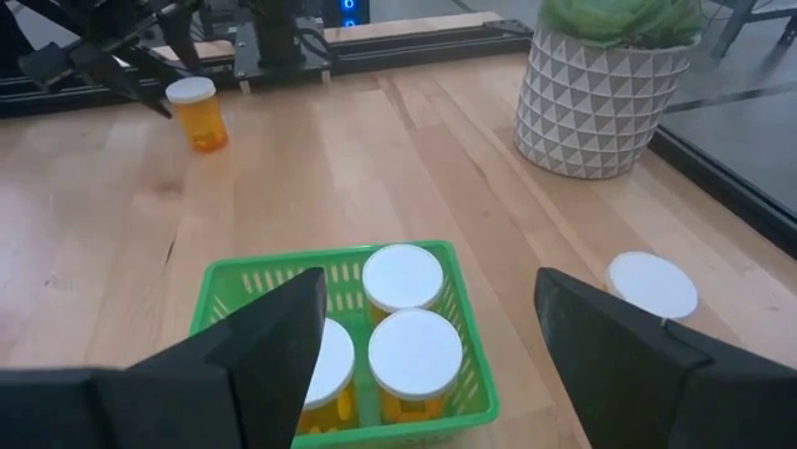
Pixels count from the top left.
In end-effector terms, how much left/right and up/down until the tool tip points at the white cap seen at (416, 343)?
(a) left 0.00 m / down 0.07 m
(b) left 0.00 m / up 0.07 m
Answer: (a) left 0.00 m / down 0.07 m
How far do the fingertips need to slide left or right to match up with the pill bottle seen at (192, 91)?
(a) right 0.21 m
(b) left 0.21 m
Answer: (b) left 0.21 m
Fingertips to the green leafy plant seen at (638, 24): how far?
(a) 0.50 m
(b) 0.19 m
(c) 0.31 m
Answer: (c) 0.31 m
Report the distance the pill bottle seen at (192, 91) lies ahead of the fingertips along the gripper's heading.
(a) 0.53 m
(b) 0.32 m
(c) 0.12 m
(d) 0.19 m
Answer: (b) 0.32 m
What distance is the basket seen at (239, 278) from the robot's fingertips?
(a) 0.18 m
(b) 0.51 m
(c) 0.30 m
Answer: (a) 0.18 m
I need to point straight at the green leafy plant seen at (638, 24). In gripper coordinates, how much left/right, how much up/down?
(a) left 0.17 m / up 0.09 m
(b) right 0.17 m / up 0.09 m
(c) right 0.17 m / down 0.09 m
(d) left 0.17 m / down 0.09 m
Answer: (b) right 0.17 m / up 0.09 m
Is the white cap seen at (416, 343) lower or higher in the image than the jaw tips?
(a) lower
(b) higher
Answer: (a) lower
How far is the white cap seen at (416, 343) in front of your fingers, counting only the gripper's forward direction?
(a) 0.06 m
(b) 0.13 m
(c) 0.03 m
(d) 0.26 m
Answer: (a) 0.06 m
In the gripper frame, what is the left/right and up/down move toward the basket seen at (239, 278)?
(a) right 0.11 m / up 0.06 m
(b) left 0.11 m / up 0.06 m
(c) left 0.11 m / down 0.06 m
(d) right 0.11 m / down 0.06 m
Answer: (c) left 0.11 m / down 0.06 m
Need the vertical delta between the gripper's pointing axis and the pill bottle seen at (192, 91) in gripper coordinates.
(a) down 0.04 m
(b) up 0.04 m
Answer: (b) up 0.04 m
